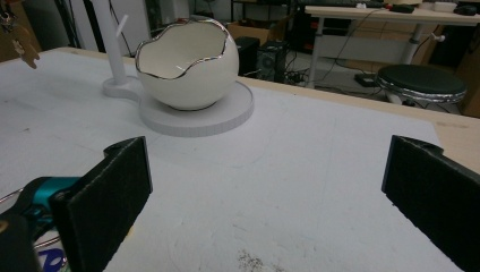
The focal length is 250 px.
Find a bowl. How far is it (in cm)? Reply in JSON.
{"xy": [202, 66], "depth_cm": 27.4}
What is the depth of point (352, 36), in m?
1.933
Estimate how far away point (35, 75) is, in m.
0.468
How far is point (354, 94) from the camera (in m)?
1.881
